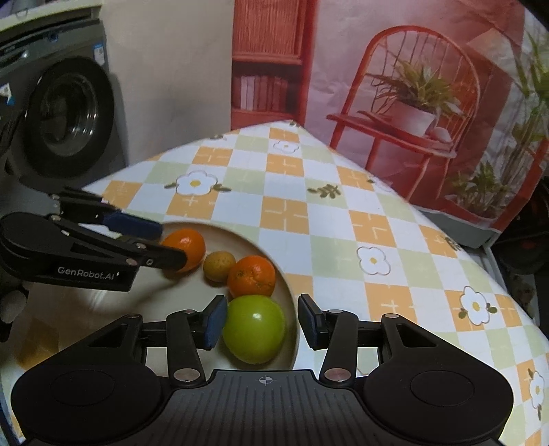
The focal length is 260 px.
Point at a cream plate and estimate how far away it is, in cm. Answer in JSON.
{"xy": [271, 261], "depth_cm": 21.5}
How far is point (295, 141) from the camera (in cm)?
43.1
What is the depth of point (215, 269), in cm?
21.1
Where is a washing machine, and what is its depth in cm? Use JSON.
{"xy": [62, 113], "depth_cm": 73.8}
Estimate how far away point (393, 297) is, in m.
0.232
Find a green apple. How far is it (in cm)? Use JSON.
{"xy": [254, 329], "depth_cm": 15.4}
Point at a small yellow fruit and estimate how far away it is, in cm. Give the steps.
Location: (218, 266)
Edges: (210, 281), (225, 251)
Size in the image = √((225 − 210)² + (281 − 251)²) = 34 px
True size ≈ 2.8 cm
Depth = focal length × true size ÷ size in the image = 260 × 2.8 ÷ 34 = 21.4 cm
